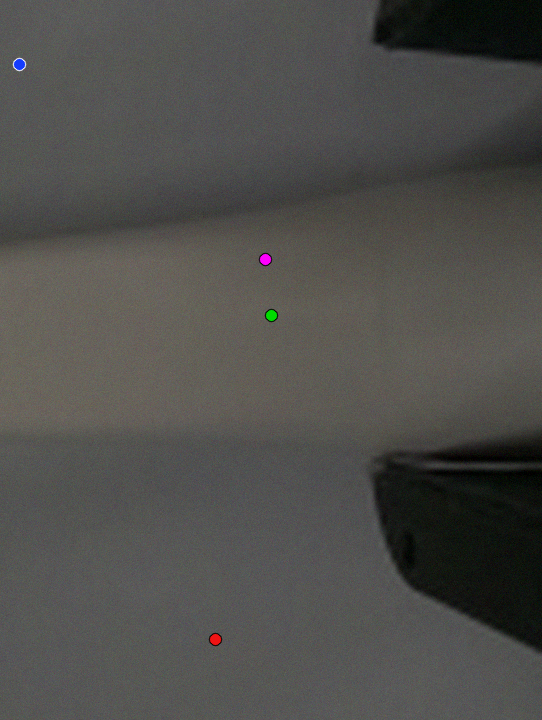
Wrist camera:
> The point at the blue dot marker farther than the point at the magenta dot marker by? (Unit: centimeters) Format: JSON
{"estimate_cm": 4.3}
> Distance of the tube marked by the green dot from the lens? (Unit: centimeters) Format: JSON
{"estimate_cm": 9.7}
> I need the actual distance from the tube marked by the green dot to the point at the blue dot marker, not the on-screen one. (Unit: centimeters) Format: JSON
{"estimate_cm": 6.4}
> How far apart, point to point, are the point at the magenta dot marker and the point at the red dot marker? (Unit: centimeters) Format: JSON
{"estimate_cm": 5.0}
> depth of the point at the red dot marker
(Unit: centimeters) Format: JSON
{"estimate_cm": 13.2}
